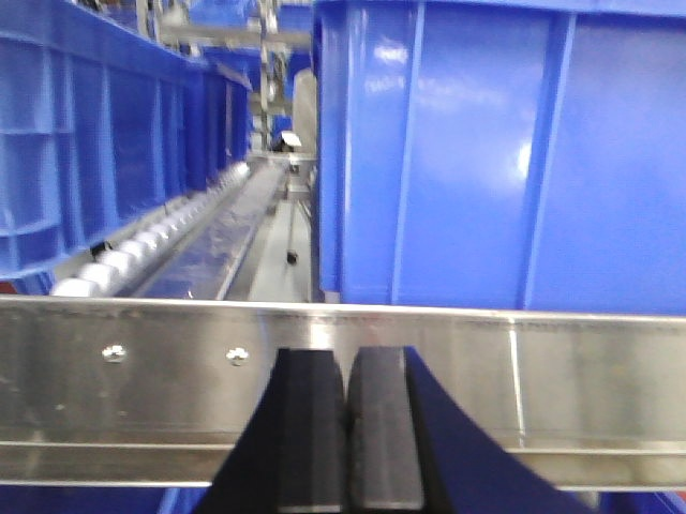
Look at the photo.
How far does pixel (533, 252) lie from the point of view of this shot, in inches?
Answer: 10.7
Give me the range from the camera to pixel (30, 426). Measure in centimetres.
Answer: 25.4
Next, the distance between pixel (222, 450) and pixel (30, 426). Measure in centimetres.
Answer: 9.1
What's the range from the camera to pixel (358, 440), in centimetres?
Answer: 8.7
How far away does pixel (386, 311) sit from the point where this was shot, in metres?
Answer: 0.272
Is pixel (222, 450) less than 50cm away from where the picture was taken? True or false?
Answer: true
